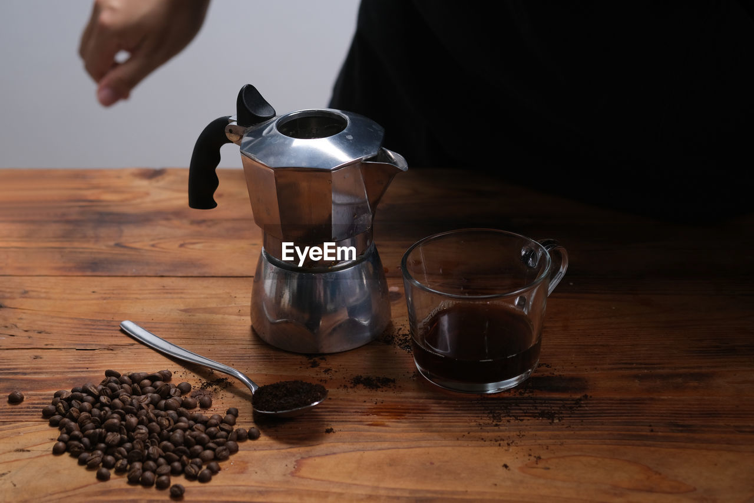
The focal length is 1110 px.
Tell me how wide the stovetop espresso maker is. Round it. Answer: around 0.13 metres
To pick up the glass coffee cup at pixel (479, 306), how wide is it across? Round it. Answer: around 0.10 metres
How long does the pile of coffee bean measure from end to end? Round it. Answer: around 0.12 metres
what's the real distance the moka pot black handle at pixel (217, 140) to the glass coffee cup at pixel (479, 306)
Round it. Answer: around 0.19 metres
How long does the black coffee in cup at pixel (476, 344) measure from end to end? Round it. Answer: around 0.07 metres
